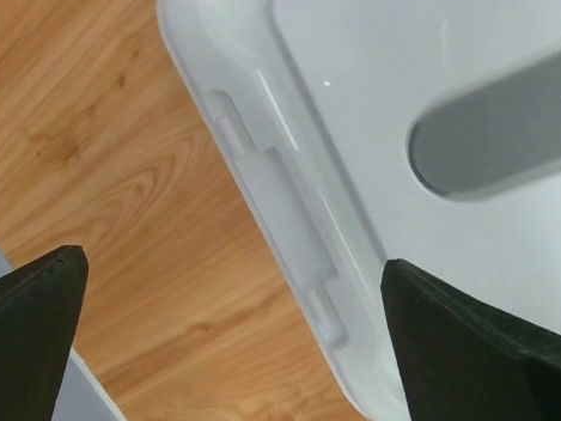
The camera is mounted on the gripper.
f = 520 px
point (333, 327) depth (centimetres) ... 20.2
point (286, 126) depth (centimetres) ... 18.4
point (209, 184) depth (centimetres) ... 36.0
point (421, 109) depth (centimetres) ... 17.4
